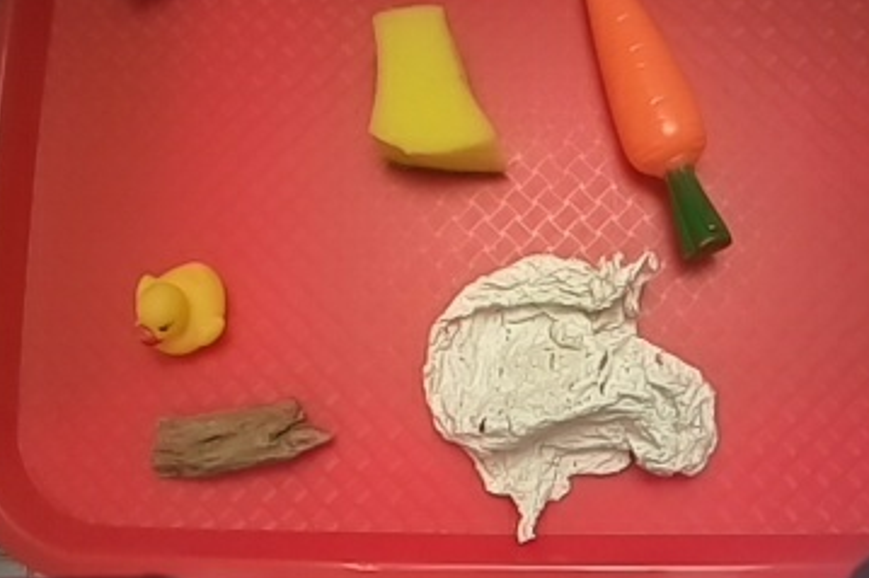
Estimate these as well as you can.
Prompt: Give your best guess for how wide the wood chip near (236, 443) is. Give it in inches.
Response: Edge to edge, the wood chip near (236, 443) spans 0.9 inches.

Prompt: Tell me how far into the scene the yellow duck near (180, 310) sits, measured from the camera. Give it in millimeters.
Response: From the viewpoint of this photo, the yellow duck near (180, 310) is 293 millimeters away.

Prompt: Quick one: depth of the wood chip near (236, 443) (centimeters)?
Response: The wood chip near (236, 443) is at a depth of 29.2 centimeters.

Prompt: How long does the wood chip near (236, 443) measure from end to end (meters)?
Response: Taking its longest dimension, the wood chip near (236, 443) measures about 0.062 meters.

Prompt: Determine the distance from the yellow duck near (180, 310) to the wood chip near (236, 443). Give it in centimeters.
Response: The distance of the yellow duck near (180, 310) from the wood chip near (236, 443) is about 5.3 centimeters.

